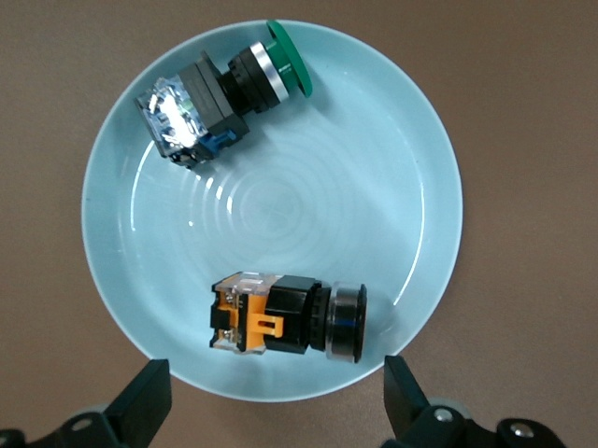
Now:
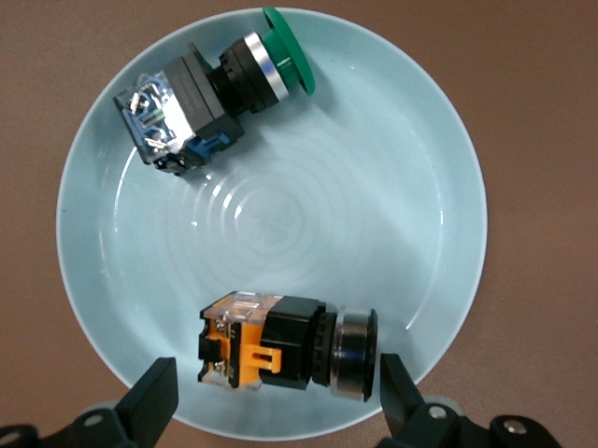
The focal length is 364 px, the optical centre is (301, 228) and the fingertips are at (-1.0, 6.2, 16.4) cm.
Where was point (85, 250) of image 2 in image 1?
[106, 235]
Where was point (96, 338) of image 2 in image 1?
[117, 312]
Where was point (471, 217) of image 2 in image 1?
[449, 206]
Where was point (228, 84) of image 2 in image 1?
[236, 87]
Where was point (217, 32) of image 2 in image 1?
[226, 41]
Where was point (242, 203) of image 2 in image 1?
[247, 193]
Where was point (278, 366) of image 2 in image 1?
[280, 331]
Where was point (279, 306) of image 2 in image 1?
[280, 282]
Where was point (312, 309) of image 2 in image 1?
[309, 284]
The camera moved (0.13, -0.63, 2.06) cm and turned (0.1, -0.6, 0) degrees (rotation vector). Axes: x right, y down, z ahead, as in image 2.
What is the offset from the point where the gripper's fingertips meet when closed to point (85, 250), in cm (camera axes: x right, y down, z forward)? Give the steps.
Same point in image 1: (106, 235)
Lens distortion: small
With the camera's turn undone = (106, 235) rotated by (-0.1, 0.6, 0) degrees = (111, 236)
Parallax in x = 111 − 85 = 26 px
Pixels from centre = 111 − 301 = -190 px
Depth = (focal length × move right − pixels from centre × move ahead) / parallax = (364 × 0.13 − (-190) × 2.06) / 26 = (47.32 − (-391.4)) / 26 = 438.72 / 26 = 16.9 cm
Right of the camera = (x − centre x) × depth / focal length = (85 − 301) × 16.9 / 364 = -10.0 cm
Down from the camera = (y − centre y) × depth / focal length = (250 − 228) × 16.9 / 364 = 1.0 cm
Offset = (right, down, depth) − fingertips = (-10.0, 1.0, 16.9) − (-1.0, 6.2, 16.4) = (-9.0, -5.2, 0.5) cm
Between the fingers? no
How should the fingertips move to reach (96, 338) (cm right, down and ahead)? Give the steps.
Same point in image 1: (117, 312)
Lens distortion: small
With the camera's turn undone = (117, 312) rotated by (-0.1, 0.6, 0) degrees = (122, 312)
Parallax in x = 122 − 96 = 26 px
Pixels from centre = 122 − 301 = -179 px
Depth = (focal length × move right − pixels from centre × move ahead) / parallax = (364 × 0.13 − (-179) × 2.06) / 26 = (47.32 − (-368.74)) / 26 = 416.06 / 26 = 16.0 cm
Right of the camera = (x − centre x) × depth / focal length = (96 − 301) × 16.0 / 364 = -9.0 cm
Down from the camera = (y − centre y) × depth / focal length = (338 − 228) × 16.0 / 364 = 4.8 cm
Offset = (right, down, depth) − fingertips = (-9.0, 4.8, 16.0) − (-1.0, 6.2, 16.4) = (-8.0, -1.4, -0.4) cm
Between the fingers? no
